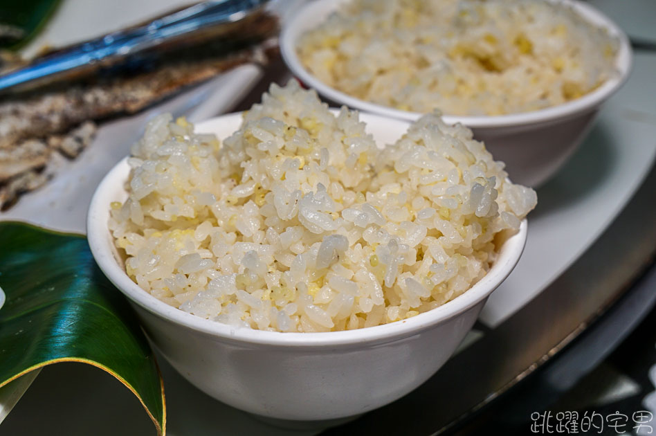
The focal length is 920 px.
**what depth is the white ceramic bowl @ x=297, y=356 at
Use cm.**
22.5 cm.

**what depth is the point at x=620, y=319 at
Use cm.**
31.3 cm.

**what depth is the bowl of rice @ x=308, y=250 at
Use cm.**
24.0 cm.

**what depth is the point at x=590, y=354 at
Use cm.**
30.1 cm.

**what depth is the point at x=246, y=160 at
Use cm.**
26.2 cm.

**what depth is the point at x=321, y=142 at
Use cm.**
26.5 cm.

